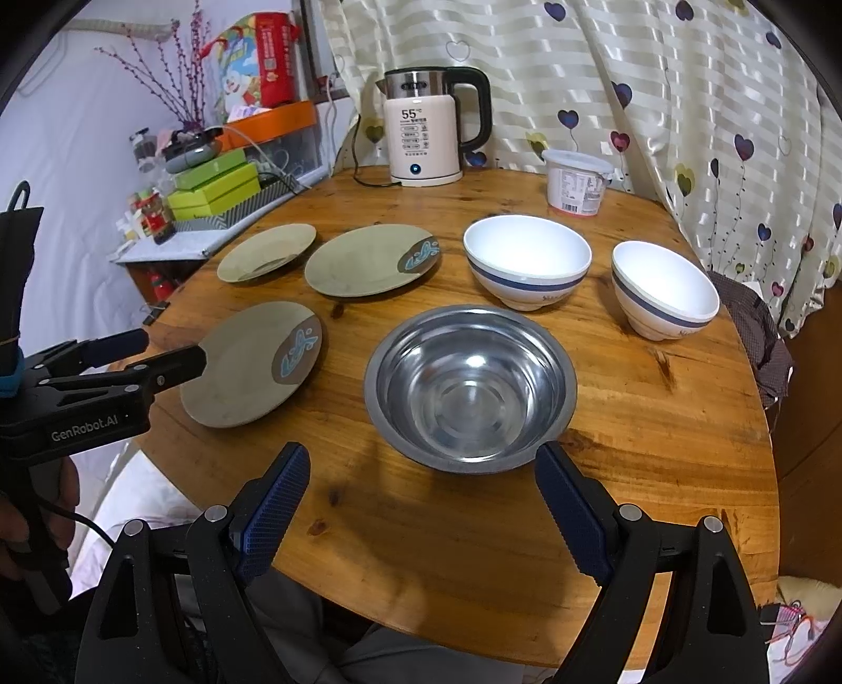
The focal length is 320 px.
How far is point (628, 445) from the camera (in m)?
0.184
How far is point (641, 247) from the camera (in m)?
0.248
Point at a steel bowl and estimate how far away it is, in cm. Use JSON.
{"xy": [466, 388], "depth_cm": 22.9}
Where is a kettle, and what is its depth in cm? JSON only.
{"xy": [422, 108], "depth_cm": 43.5}
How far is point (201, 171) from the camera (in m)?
0.492
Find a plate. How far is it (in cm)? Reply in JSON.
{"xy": [261, 352], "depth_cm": 27.4}
